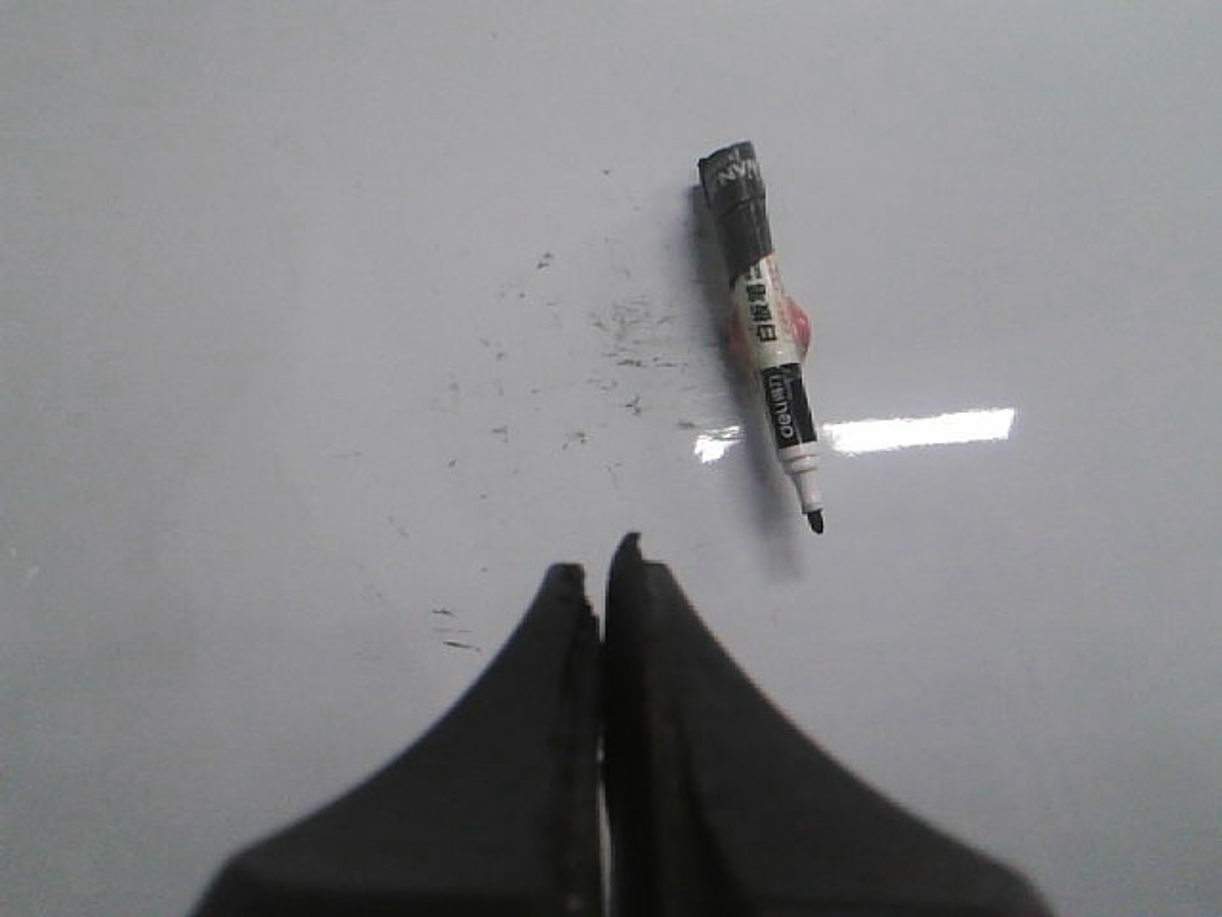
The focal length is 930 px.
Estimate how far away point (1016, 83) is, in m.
0.354
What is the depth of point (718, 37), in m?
0.362
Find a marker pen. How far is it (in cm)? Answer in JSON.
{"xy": [732, 180], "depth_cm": 33.0}
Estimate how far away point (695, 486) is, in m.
0.345
